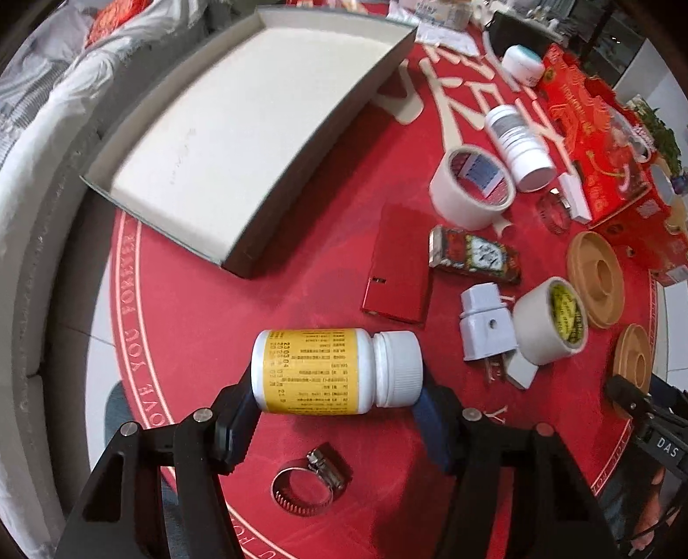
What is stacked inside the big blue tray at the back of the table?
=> The big tray is white inside rather than blue, and nothing is stacked in it.
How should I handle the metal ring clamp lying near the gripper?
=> Pick it up by its screw housing and avoid pressing your fingers against the edges of the band.
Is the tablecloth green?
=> No, the table covering is red.
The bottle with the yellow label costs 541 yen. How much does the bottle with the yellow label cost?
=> 541 yen
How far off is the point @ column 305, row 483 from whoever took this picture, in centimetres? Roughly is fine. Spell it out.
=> Twelve centimetres.
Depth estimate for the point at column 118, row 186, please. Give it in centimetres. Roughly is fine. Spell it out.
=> Sixteen centimetres.
